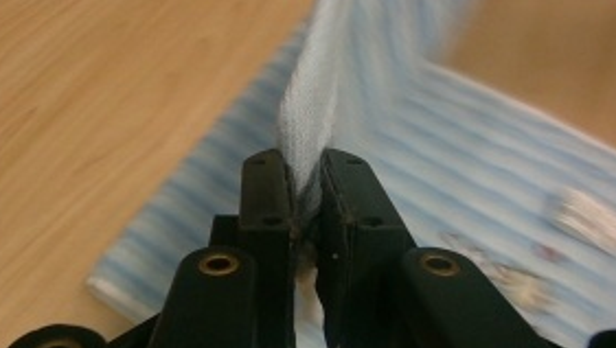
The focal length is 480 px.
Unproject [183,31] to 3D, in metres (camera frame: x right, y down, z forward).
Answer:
(-0.094, -0.107, 0.349)

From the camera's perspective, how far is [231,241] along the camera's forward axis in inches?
3.49

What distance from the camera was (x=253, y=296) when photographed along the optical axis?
0.066 m

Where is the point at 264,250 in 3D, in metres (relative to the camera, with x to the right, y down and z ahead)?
(-0.008, 0.013, 0.080)

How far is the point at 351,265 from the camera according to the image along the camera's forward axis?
0.264 ft

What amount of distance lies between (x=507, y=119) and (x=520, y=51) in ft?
0.232

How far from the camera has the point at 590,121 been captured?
0.339m

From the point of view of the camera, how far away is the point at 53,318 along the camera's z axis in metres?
0.232

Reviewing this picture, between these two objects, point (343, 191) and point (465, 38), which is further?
point (465, 38)

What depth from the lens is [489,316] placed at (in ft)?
0.211

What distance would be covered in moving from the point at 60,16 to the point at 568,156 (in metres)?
0.372

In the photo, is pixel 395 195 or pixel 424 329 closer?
pixel 424 329

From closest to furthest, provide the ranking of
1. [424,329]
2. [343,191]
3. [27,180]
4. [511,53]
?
[424,329], [343,191], [27,180], [511,53]

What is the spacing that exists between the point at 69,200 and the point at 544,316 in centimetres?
27.1

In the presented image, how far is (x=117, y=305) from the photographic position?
23.9 centimetres

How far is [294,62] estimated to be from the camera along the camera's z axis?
34.2 centimetres

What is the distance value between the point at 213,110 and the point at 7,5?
195mm

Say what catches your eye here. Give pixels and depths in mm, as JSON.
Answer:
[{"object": "cloth", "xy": [384, 33], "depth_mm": 187}]
